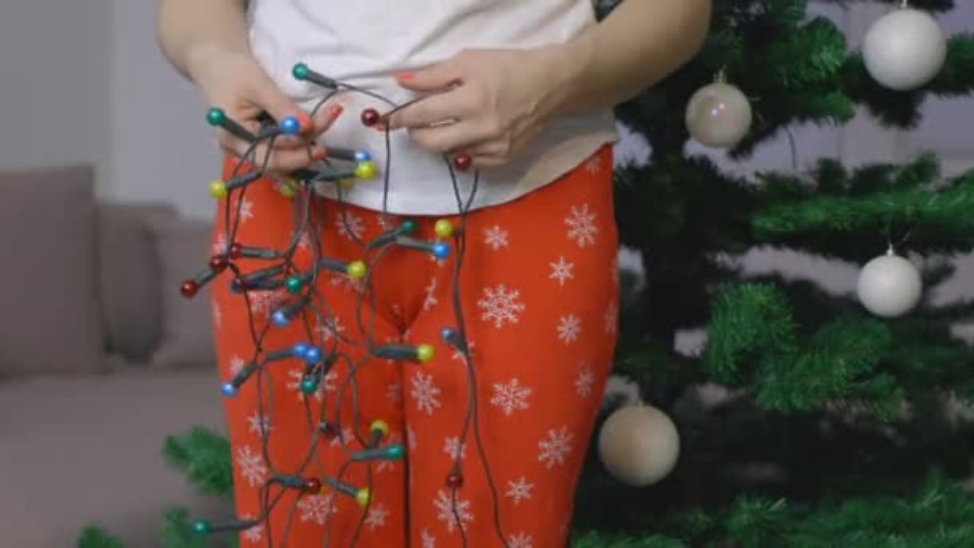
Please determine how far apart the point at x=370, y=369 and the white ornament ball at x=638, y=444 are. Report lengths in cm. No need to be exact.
Approximately 42cm.
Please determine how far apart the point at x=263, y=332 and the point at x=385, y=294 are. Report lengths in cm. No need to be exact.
Approximately 9cm.
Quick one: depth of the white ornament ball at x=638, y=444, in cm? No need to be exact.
173cm, roughly.
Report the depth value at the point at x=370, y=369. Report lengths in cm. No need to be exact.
Roughly 138cm from the viewpoint.
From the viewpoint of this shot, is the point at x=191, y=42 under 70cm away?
No.
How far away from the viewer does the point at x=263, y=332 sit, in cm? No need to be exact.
Depth: 138cm.
